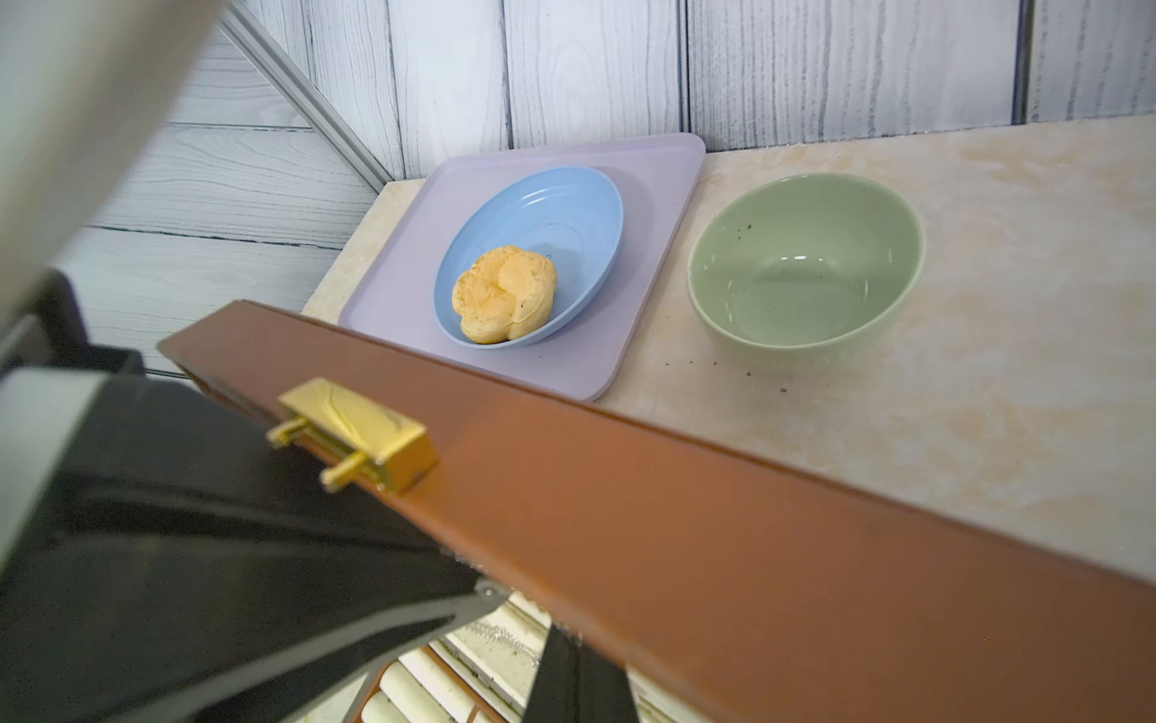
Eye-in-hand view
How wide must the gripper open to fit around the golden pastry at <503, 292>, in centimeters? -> I'd say 8.7 cm.
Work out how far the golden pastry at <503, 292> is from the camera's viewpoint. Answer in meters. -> It's roughly 0.335 m from the lens.
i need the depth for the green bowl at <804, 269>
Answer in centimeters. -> Close to 25.9 cm.
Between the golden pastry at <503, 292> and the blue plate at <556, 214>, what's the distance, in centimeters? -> Close to 10.8 cm.
